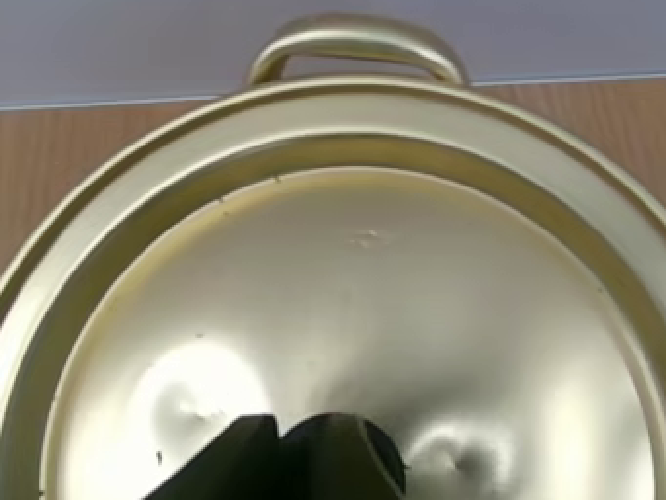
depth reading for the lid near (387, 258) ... 15 centimetres
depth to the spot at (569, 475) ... 13 centimetres
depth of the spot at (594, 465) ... 13 centimetres
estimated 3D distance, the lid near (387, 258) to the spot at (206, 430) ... 5 centimetres
